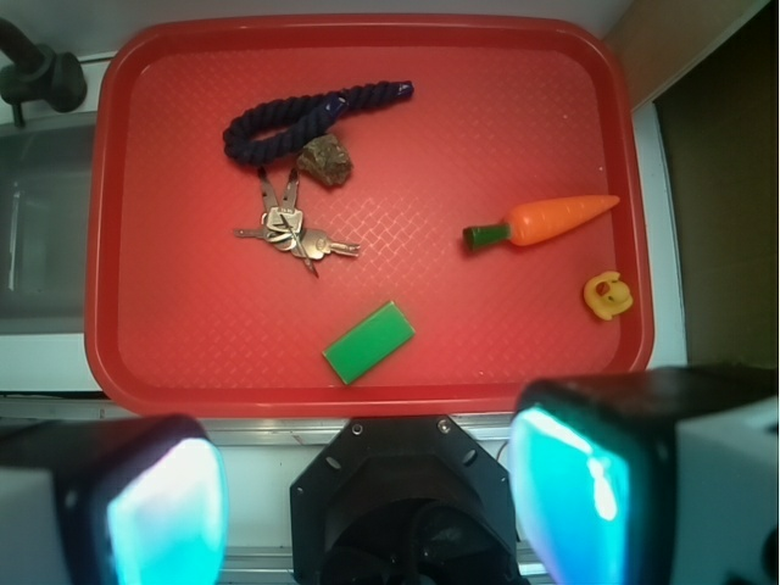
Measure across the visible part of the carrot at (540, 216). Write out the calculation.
Physical size ~ 2.9 cm
Opposite edges: (537, 202), (547, 241)
Size in pixels = sqrt((547 - 537)**2 + (241 - 202)**2) = 40 px
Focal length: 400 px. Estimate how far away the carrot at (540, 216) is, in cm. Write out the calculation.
Depth = focal length * physical size / size in pixels = 400 * 2.9 / 40 = 29.0 cm
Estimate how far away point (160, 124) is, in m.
0.30
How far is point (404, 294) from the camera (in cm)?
29.5
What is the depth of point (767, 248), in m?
0.24
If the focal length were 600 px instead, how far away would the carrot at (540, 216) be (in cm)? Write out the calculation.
Depth = focal length * physical size / size in pixels = 600 * 2.9 / 40 = 43.5 cm
